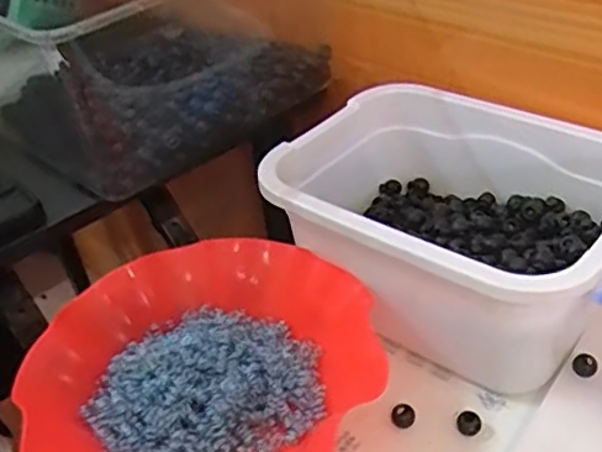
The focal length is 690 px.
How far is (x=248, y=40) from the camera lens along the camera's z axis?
0.650 metres

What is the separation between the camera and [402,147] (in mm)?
613

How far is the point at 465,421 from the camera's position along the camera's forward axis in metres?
0.449

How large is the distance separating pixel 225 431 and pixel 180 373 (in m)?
0.052

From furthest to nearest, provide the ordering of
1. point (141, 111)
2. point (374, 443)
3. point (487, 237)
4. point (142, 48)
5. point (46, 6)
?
point (46, 6), point (142, 48), point (141, 111), point (487, 237), point (374, 443)

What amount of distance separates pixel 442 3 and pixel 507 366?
0.298m

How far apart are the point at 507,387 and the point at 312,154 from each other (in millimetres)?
226

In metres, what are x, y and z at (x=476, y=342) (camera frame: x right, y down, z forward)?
(0.117, 0.078, 0.457)

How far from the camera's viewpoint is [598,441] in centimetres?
41.7

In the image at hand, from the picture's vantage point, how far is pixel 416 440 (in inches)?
17.83

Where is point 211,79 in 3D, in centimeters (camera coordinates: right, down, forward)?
(-7.6, -12.4, 59.3)

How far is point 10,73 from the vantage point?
684mm

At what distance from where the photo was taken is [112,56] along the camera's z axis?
0.645 meters

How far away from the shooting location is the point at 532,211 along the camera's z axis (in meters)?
0.521

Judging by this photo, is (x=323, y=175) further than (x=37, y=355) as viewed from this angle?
Yes

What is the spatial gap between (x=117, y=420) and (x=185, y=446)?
0.048 meters

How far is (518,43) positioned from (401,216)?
6.61 inches

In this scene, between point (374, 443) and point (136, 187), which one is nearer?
point (374, 443)

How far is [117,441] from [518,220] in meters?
0.328

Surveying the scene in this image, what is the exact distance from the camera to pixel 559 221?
0.504 m

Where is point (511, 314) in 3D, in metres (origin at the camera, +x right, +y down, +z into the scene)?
(0.128, 0.054, 0.416)

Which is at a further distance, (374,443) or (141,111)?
(141,111)

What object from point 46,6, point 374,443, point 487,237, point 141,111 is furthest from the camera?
point 46,6
